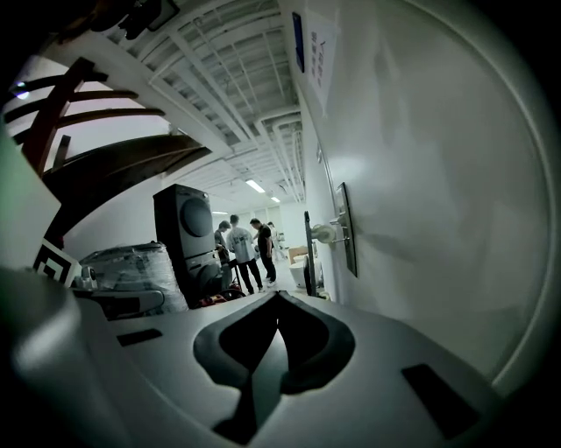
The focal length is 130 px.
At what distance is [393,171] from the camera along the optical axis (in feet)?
0.54

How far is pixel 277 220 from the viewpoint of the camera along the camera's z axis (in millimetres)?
4448

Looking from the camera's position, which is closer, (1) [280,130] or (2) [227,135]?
(1) [280,130]

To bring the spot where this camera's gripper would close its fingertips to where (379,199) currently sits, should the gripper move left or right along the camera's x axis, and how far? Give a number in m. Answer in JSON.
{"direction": "right", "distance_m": 0.206}

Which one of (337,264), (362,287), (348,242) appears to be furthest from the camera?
(337,264)

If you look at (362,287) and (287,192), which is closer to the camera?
(362,287)

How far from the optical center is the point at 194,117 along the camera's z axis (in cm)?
101.8

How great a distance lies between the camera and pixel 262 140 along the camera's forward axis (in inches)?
66.57

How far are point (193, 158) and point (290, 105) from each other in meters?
1.67

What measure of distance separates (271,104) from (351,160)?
1.40 m

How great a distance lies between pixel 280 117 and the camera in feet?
4.10

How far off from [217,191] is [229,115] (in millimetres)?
2759

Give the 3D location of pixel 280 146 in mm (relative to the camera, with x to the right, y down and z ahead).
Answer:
(25, -1192, 1775)

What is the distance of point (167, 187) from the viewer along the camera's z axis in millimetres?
1180

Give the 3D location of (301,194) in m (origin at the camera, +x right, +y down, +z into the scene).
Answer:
(0.757, -1.086, 4.301)

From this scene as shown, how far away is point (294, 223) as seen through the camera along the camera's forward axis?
14.347 ft

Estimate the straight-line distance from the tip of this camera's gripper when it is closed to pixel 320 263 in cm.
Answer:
258.1

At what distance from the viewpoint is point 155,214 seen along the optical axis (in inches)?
48.26

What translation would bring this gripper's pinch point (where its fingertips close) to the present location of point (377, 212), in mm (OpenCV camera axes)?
(212, -85, 133)

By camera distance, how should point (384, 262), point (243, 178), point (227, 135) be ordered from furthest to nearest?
point (243, 178) > point (227, 135) > point (384, 262)

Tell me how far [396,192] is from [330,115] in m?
0.35

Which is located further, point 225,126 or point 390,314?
point 225,126

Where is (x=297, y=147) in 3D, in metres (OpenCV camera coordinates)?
(0.313, -1.363, 2.047)

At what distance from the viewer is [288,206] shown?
445.0 cm

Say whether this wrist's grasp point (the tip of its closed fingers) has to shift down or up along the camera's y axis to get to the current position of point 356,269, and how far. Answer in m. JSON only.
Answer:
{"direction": "down", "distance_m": 0.093}

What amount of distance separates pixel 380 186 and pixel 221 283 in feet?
6.44

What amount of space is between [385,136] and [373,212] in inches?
6.13
